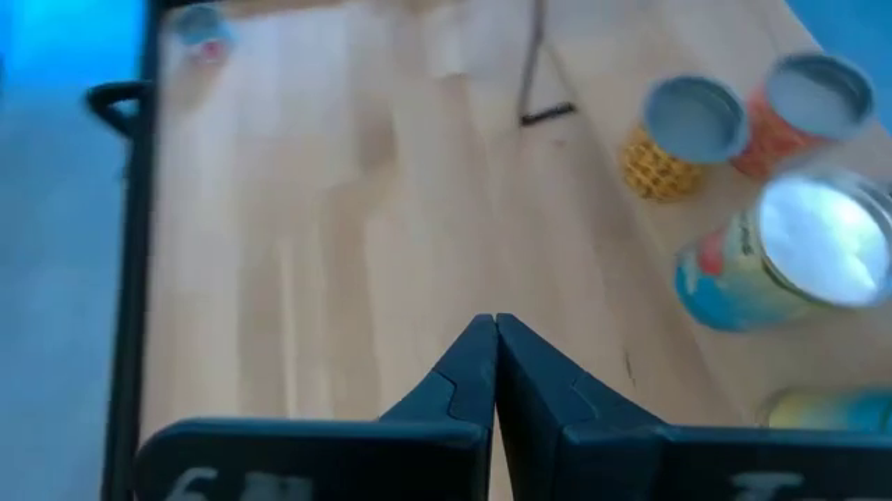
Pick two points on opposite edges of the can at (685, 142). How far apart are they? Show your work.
True size ~ 5.4 cm
Opposite edges: (641, 120), (722, 160)
Size in pixels = sqrt((722 - 641)**2 + (160 - 120)**2) = 90 px
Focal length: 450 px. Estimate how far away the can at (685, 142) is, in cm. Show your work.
Distance = focal length * true size / size in pixels = 450 * 5.4 / 90 = 27.0 cm
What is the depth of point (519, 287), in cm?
46.1
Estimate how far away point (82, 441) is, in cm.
125.6
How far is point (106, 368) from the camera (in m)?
1.321
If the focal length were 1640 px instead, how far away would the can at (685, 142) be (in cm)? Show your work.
Distance = focal length * true size / size in pixels = 1640 * 5.4 / 90 = 98.4 cm
